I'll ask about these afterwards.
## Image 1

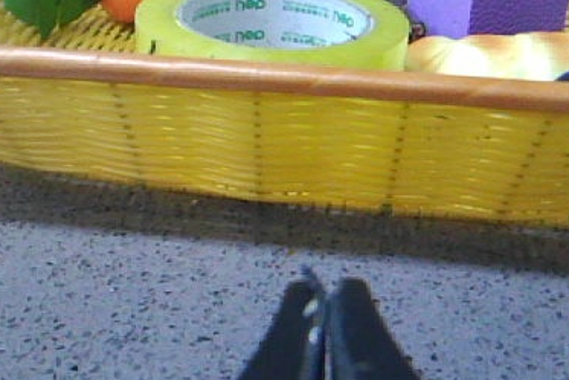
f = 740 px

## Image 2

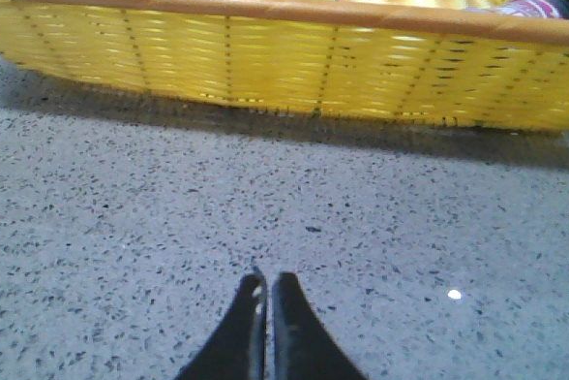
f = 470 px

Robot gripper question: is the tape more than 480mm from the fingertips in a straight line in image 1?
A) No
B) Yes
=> A
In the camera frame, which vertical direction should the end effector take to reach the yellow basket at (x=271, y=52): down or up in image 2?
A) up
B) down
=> A
